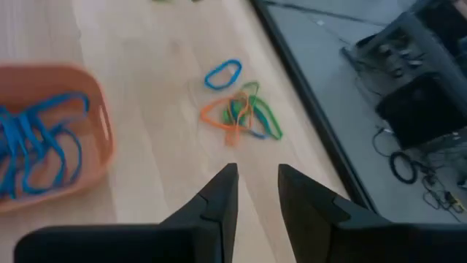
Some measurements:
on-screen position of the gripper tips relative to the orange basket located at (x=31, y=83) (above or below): below
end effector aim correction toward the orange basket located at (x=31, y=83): left by 189 mm / up by 24 mm
